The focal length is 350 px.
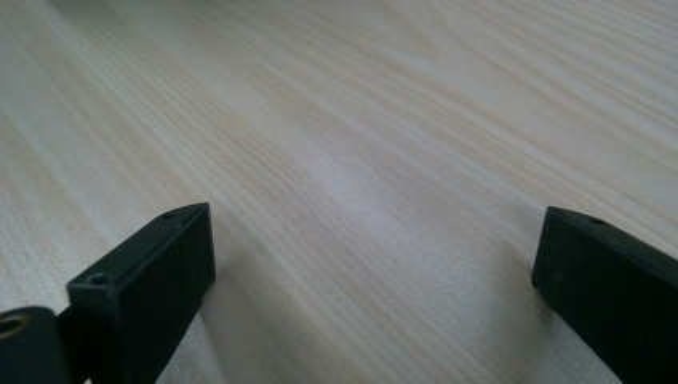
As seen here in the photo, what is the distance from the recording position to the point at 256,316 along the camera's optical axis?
0.094m

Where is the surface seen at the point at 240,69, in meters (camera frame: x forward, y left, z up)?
(0.135, 0.038, 0.048)

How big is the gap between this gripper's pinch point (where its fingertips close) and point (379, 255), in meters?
0.015

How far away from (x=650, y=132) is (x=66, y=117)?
8.19 inches

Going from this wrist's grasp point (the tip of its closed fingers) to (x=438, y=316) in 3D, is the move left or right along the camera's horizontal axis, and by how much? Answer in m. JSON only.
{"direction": "right", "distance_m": 0.018}

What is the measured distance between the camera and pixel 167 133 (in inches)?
4.78

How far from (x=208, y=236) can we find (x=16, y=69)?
0.126 meters

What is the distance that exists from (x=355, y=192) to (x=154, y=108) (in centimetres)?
8.1

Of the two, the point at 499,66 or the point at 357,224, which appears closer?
the point at 357,224

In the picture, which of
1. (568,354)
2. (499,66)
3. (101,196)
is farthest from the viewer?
(499,66)

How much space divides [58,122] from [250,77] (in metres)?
0.070

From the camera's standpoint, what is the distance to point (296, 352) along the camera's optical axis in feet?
0.294

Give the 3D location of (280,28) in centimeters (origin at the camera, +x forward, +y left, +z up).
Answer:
(14.6, 2.4, 7.0)

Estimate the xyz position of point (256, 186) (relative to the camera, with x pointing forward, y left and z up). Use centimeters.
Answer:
(11.2, 2.6, 0.2)

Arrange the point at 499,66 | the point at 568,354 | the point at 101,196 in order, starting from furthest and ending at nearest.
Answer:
the point at 499,66
the point at 101,196
the point at 568,354

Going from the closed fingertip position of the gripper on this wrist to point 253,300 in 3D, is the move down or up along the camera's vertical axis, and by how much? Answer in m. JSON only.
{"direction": "down", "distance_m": 0.021}

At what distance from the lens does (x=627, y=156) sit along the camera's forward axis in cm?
11.6

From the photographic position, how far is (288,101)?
128mm

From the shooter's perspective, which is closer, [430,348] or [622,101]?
[430,348]

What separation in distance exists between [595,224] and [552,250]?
0.036 feet

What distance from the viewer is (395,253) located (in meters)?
0.102

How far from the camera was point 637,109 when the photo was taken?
4.92 inches

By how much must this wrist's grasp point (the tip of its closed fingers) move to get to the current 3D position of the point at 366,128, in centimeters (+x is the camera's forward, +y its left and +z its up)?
(1.0, -0.1, 3.1)

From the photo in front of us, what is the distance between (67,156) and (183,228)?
81mm

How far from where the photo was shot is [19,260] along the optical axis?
0.101 meters

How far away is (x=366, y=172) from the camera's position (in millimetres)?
114

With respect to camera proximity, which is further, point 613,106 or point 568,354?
point 613,106
